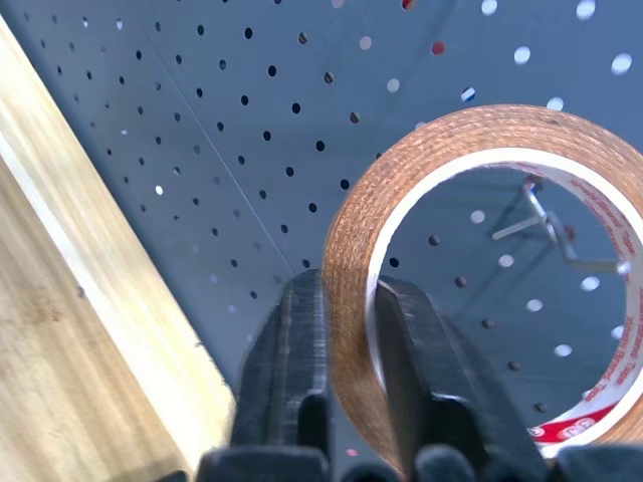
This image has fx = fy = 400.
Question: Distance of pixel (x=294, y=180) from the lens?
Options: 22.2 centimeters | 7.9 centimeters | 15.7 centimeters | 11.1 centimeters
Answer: 22.2 centimeters

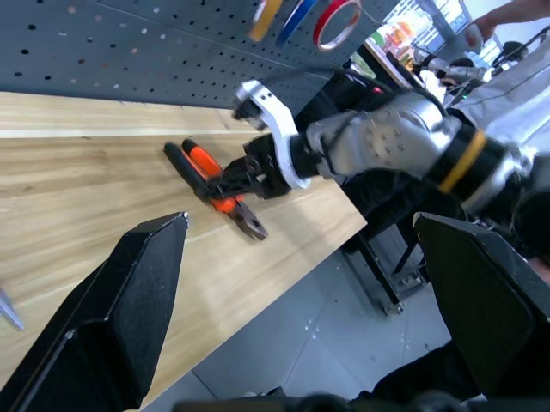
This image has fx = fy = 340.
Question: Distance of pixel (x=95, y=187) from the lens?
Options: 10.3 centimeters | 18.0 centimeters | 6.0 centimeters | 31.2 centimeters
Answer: 31.2 centimeters

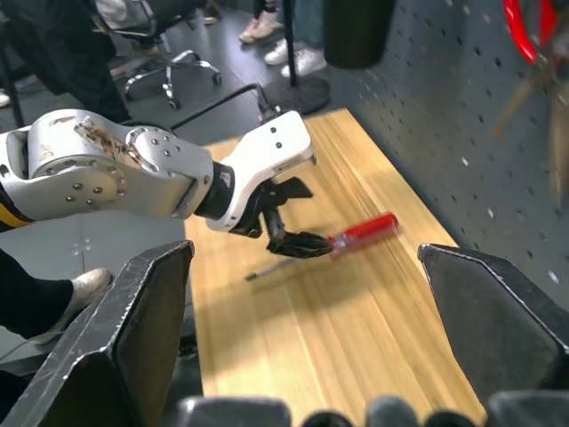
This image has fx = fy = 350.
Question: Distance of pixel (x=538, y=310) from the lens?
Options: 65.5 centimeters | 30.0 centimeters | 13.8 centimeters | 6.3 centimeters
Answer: 6.3 centimeters

